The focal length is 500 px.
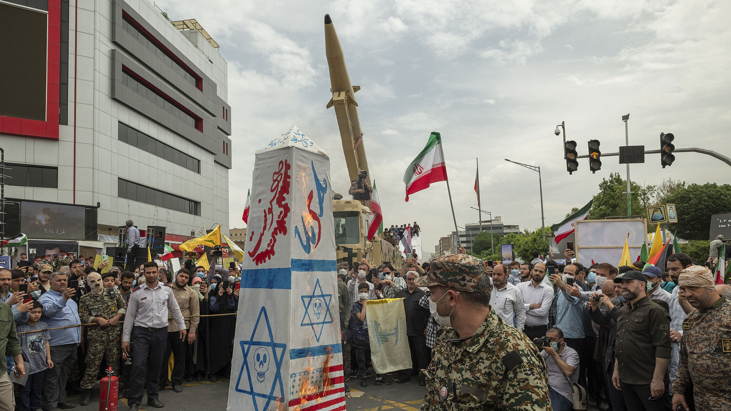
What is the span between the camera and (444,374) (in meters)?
2.38

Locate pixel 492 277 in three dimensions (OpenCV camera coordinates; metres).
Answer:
(2.27, 1.29, 8.95)

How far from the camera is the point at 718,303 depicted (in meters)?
4.19

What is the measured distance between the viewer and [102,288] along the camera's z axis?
26.6 ft

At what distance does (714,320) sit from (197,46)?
52.3 m

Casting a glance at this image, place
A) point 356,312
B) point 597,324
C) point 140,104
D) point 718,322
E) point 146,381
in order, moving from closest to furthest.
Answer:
1. point 718,322
2. point 597,324
3. point 146,381
4. point 356,312
5. point 140,104

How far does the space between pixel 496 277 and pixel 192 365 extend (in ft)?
19.2

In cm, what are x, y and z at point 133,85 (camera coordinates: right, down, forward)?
(-1792, -929, 3853)

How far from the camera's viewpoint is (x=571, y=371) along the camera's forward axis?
5801mm

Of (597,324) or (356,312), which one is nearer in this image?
(597,324)

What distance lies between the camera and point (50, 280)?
23.5ft

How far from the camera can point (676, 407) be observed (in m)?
4.38

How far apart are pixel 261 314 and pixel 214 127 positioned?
1989 inches

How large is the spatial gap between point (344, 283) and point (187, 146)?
40.9 meters

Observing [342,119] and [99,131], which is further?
[99,131]

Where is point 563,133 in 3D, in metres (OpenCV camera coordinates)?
(8.54, -3.09, 21.53)

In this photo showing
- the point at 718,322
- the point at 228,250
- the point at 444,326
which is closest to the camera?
the point at 444,326

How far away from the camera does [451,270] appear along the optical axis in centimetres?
248

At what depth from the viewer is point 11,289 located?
7.43 metres

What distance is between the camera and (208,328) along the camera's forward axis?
31.0 feet

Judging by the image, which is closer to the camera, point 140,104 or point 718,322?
point 718,322

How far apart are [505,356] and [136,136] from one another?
41718mm

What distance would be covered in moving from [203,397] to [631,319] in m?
6.37
